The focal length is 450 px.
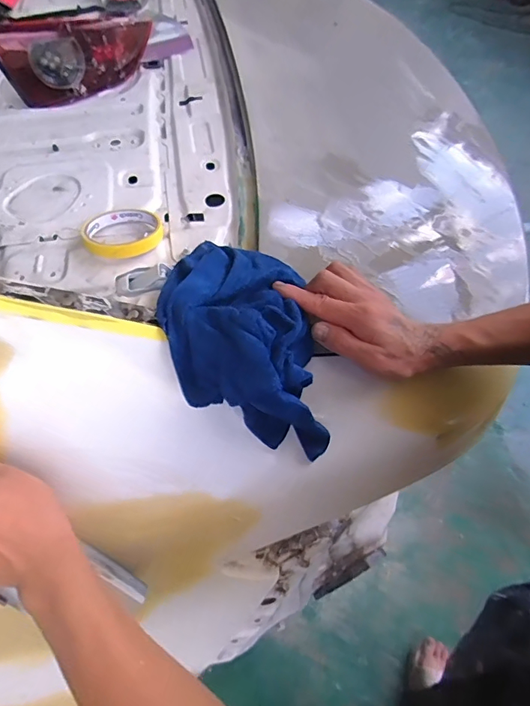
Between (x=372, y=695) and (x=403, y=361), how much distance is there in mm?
1110

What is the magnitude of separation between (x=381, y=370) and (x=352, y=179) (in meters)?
0.30

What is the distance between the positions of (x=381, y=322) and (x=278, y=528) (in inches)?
8.93

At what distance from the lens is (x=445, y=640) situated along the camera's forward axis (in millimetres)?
1211

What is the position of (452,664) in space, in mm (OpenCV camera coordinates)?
(204, 340, 496)

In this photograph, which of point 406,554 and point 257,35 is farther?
point 406,554

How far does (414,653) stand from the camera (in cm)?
118.5

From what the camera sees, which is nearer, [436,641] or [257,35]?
[257,35]

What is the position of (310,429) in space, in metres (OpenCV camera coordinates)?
(0.042, 0.071, 0.417)

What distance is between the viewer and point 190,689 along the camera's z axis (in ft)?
0.98

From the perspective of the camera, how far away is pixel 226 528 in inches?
16.82

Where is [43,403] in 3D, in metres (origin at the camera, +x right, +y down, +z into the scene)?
(-0.185, 0.042, 0.371)

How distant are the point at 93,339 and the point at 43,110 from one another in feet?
1.62

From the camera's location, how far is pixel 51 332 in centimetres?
36.7

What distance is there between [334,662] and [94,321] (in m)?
1.19

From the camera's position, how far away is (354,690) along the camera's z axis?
1135 mm

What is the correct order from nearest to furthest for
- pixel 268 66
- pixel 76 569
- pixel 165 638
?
1. pixel 76 569
2. pixel 165 638
3. pixel 268 66

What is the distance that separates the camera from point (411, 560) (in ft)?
4.27

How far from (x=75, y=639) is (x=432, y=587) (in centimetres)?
123.6

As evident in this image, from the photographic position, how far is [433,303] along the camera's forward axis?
0.54 metres

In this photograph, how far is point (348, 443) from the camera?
0.45 meters

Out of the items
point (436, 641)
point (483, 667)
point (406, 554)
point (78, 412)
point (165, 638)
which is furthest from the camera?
point (406, 554)

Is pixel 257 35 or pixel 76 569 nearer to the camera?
pixel 76 569
